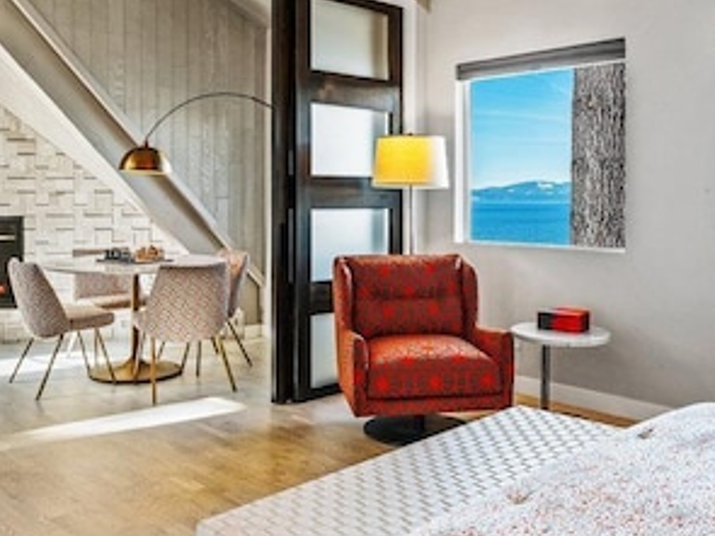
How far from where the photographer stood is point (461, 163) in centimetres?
500

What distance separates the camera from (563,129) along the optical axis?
4.61m

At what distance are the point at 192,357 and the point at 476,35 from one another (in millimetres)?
3069

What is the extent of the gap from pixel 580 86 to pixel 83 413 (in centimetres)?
329

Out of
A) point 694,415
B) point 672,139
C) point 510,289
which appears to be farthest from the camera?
point 510,289

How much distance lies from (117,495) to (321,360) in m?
1.75

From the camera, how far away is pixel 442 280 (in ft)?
13.6

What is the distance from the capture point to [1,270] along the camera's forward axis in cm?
625

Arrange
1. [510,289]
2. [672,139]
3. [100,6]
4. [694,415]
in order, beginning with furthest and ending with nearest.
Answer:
[100,6], [510,289], [672,139], [694,415]

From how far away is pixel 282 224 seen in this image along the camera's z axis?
176 inches

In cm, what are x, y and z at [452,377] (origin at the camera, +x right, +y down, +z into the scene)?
(42, 48, 360)

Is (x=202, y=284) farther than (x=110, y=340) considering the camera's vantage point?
No

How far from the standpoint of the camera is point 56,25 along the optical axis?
5.88 meters

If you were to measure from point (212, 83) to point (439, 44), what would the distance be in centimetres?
258

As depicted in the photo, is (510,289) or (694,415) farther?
(510,289)

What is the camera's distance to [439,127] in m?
5.06

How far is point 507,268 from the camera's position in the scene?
4.79 m

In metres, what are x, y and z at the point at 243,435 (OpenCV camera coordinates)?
(-0.57, 0.82, 3.97)

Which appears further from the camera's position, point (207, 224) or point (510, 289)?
point (207, 224)

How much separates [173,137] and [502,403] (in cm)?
403

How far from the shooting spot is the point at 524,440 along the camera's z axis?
244 centimetres

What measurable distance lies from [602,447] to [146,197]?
5165 millimetres

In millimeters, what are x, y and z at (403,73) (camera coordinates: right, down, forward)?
(299, -1269, 5084)
